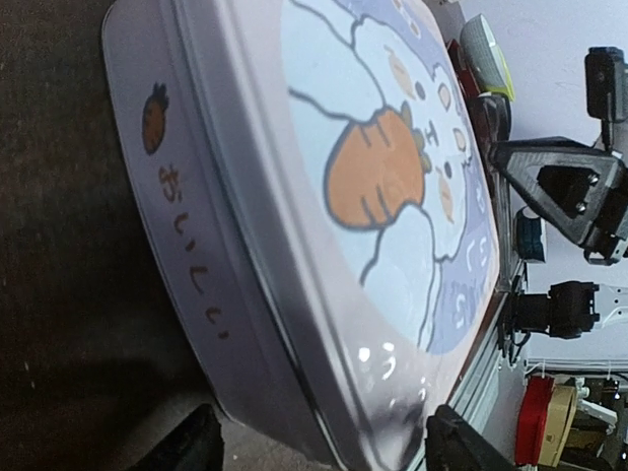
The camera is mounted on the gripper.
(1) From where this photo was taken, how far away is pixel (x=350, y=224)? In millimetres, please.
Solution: roughly 74 millimetres
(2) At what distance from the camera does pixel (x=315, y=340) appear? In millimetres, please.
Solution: roughly 66 millimetres
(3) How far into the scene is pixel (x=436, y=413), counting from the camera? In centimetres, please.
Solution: roughly 8.5 centimetres
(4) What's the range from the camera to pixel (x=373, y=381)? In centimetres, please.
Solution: roughly 7.3 centimetres
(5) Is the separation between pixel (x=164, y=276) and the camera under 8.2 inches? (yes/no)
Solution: yes
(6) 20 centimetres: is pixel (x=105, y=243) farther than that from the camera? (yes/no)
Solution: no
